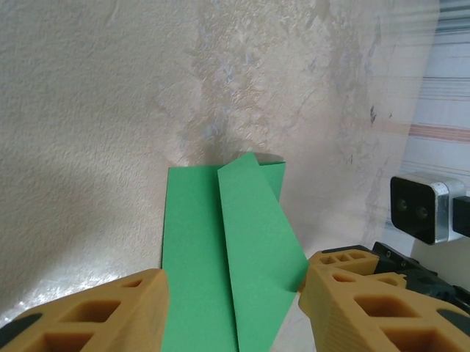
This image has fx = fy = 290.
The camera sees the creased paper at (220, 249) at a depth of sixteen centimetres.
